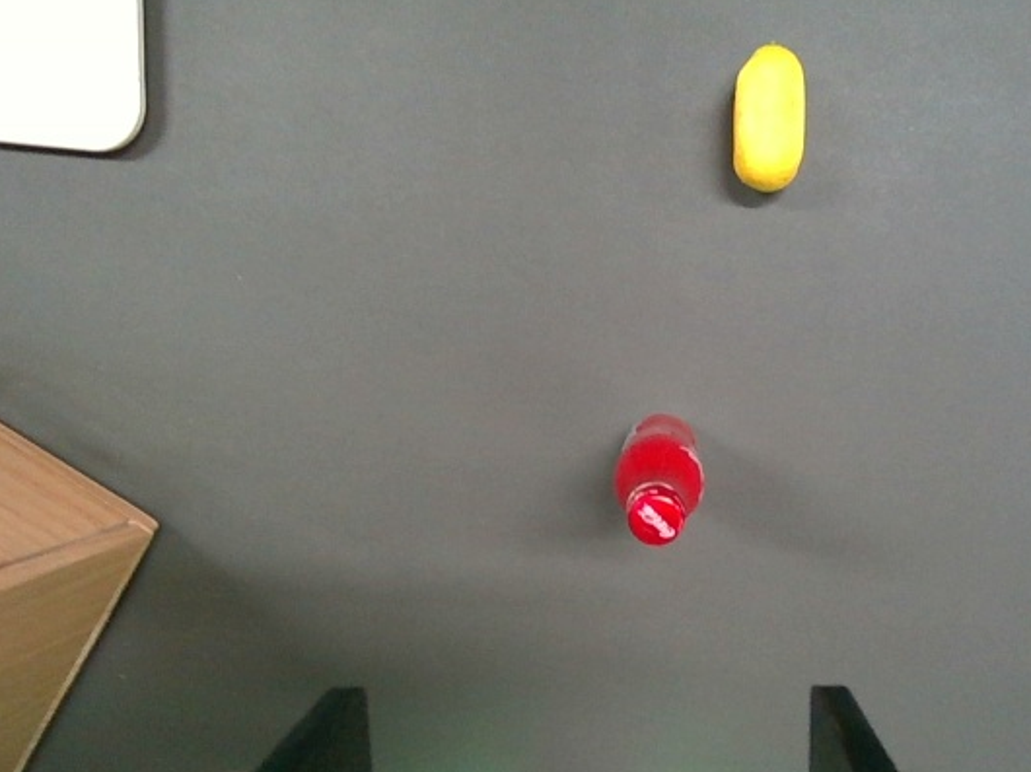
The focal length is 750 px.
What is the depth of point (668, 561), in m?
0.561
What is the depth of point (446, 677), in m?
0.583
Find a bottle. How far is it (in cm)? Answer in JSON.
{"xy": [660, 477], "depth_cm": 39.3}
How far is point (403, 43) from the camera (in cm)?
50.2
